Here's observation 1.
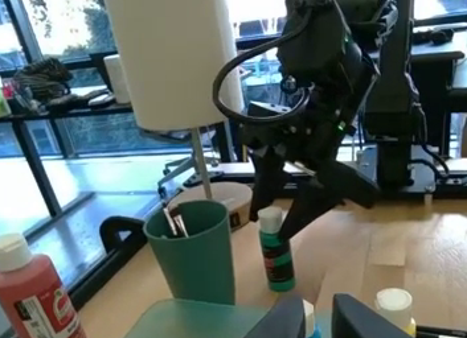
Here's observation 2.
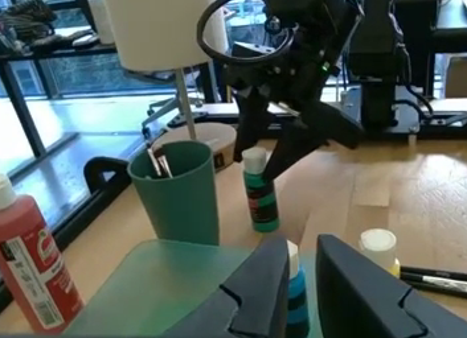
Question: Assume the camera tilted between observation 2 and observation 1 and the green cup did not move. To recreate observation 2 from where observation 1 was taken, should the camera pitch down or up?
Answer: down

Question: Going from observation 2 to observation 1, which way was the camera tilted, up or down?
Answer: up

